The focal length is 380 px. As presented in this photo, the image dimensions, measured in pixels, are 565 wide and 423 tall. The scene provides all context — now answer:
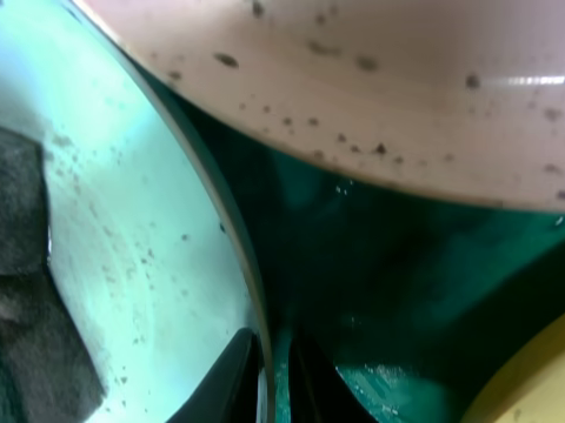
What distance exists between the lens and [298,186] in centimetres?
8.3

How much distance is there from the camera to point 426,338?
86mm

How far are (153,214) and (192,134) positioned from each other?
0.078 ft

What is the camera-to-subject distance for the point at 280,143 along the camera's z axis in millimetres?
61

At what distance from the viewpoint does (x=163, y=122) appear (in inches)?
3.33

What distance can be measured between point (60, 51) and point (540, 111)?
3.86 inches

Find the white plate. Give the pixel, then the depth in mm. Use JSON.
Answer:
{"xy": [406, 95], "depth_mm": 68}

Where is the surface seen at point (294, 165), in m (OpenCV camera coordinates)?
(0.003, -0.010, 0.082)

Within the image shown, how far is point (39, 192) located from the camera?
99 millimetres

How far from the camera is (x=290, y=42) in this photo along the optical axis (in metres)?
0.07

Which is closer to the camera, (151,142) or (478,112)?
(478,112)

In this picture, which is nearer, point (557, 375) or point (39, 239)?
point (557, 375)

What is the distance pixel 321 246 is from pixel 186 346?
5.0cm

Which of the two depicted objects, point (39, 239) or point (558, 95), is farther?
point (39, 239)

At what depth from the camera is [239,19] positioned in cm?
6.9

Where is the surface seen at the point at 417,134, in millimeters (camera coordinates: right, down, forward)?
(22, -13, 64)

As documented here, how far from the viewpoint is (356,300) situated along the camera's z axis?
88 millimetres

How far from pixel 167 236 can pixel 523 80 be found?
0.265ft
